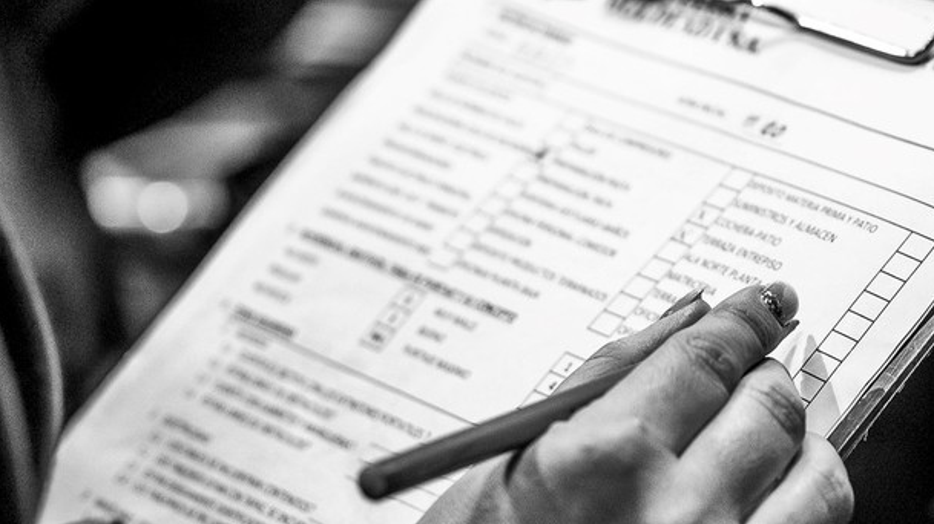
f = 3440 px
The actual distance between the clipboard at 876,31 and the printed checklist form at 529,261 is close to 118mm.
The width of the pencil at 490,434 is 9mm.
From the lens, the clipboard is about 980mm away.
